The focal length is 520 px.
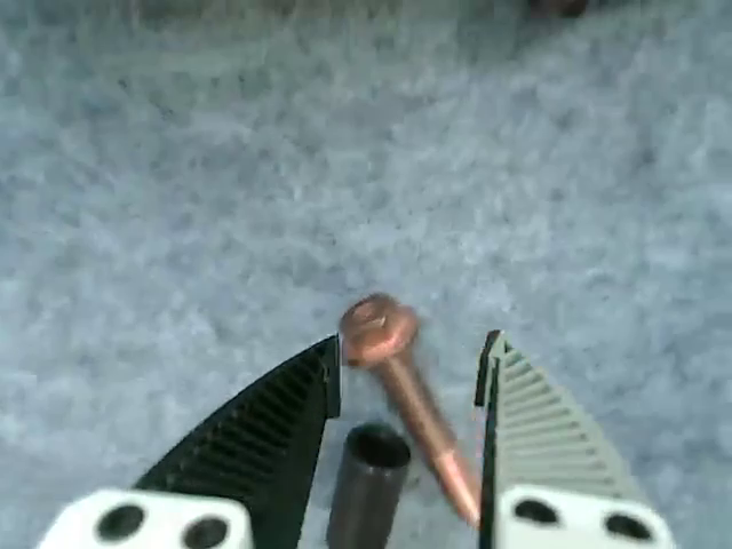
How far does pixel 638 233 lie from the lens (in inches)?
4.94

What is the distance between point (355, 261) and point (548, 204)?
1.87 inches

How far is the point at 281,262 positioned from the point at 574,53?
0.08 metres

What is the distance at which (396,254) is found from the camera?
0.13m

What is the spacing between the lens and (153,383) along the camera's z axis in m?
0.14

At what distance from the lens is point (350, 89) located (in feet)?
0.37

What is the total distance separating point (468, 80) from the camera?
112 millimetres

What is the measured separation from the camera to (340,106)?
0.372 feet

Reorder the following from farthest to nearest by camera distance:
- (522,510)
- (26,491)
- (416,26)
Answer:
(26,491), (416,26), (522,510)

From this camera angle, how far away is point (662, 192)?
122 millimetres

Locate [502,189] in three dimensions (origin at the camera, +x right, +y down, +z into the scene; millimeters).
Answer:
(34, -18, 121)

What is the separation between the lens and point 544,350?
0.14 metres

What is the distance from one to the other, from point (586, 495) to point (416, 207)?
6.9 cm

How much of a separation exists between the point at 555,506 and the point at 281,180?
0.08m

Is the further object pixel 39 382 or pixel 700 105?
pixel 39 382

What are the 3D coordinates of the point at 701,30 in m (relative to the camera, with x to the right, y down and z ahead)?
(0.072, -0.050, 0.109)

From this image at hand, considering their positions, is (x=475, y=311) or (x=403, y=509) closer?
(x=475, y=311)

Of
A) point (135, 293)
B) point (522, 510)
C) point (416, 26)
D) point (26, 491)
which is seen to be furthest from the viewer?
point (26, 491)

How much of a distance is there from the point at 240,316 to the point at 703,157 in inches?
4.55

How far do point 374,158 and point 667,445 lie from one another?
11.9cm

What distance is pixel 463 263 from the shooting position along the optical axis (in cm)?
12.8

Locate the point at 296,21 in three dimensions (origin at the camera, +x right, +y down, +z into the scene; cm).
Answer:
(-1.2, -5.1, 10.7)
